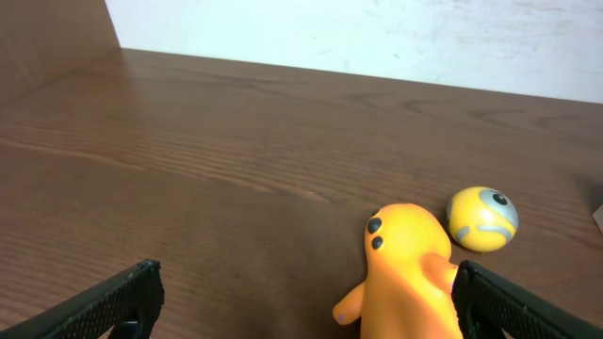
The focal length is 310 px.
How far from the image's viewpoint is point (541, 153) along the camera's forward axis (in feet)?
1.337

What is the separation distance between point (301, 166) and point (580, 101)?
1.734 ft

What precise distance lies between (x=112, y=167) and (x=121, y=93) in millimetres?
205

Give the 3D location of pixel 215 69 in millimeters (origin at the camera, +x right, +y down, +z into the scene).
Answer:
(-172, -196, 592)

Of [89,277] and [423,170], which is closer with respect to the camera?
[89,277]

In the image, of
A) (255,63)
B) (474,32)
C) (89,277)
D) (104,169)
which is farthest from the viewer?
(255,63)

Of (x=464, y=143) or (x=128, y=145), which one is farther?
(x=464, y=143)

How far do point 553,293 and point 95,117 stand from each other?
58.0cm

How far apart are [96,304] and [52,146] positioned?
1.401 feet

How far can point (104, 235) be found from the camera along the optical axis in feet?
0.938

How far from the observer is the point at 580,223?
0.315m

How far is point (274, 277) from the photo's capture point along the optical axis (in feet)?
0.850

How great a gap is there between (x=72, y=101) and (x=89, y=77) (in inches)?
3.67

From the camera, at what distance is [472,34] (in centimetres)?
50.6

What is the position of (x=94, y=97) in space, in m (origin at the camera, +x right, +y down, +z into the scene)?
(-0.341, -0.119, 0.495)

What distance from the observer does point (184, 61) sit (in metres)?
0.617

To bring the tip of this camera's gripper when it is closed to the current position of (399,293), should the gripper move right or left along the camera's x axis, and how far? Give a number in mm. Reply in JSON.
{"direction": "right", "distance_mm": 61}

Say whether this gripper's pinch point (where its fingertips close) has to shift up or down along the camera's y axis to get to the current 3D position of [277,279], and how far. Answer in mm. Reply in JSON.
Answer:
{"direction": "down", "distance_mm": 58}

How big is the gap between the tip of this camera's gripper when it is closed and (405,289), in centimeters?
12.1

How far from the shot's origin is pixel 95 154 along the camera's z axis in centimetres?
37.8

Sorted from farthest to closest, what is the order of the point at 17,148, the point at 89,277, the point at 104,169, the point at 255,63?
the point at 255,63
the point at 17,148
the point at 104,169
the point at 89,277

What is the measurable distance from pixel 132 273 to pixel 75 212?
0.947 ft

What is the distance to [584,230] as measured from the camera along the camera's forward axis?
30.8cm

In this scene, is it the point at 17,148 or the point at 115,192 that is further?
the point at 17,148

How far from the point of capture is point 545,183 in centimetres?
36.2

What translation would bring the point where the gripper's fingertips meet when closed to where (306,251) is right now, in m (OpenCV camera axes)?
(0.004, 0.041, 0.185)

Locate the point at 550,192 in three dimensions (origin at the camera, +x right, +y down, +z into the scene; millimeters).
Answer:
(286, 26, 351)
